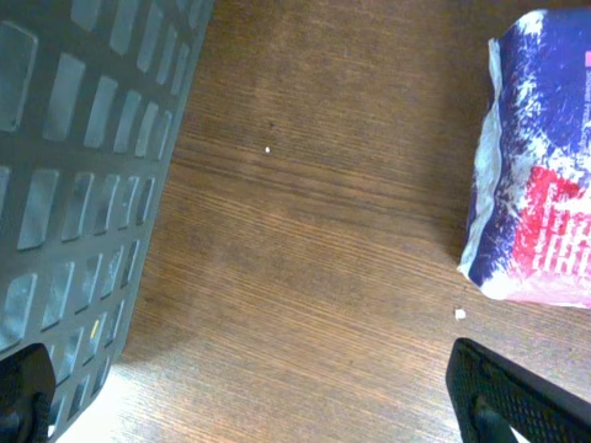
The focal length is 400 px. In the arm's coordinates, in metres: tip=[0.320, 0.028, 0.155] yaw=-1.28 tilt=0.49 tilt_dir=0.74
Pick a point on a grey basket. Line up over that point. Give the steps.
Grey basket: at (8, 186)
Going straight down, the gripper lands at: (310, 271)
Offset right in the image: about -0.075 m
Offset up in the image: about 0.043 m
Image right, in the arm's axes = (cos(yaw), sin(yaw)) = (cos(-1.28), sin(-1.28)) = (0.287, -0.958)
Image up, in the arm's axes = (-sin(yaw), cos(yaw)) = (0.958, 0.287)
Move = offset right * image right + offset up * image up = -0.075 * (0.287, -0.958) + 0.043 * (0.958, 0.287) = (0.020, 0.084) m
Target = tip + move = (0.320, 0.028) + (0.020, 0.084) = (0.340, 0.112) m
Distance to move = sqrt(0.020^2 + 0.084^2) = 0.086 m
Lined up already (within 0.02 m)? 0.086 >= 0.02, so no
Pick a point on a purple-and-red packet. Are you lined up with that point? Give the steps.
Purple-and-red packet: at (566, 172)
Going straight down, the gripper lands at: (310, 271)
Offset right in the image: about 0.114 m
Offset up in the image: about 0.054 m
Image right, in the arm's axes = (cos(yaw), sin(yaw)) = (cos(-1.28), sin(-1.28)) = (0.287, -0.958)
Image up, in the arm's axes = (-sin(yaw), cos(yaw)) = (0.958, 0.287)
Move = offset right * image right + offset up * image up = 0.114 * (0.287, -0.958) + 0.054 * (0.958, 0.287) = (0.084, -0.094) m
Target = tip + move = (0.320, 0.028) + (0.084, -0.094) = (0.404, -0.066) m
Distance to move = sqrt(0.084^2 + (-0.094)^2) = 0.126 m
Lined up (within 0.02 m)? 0.126 >= 0.02, so no
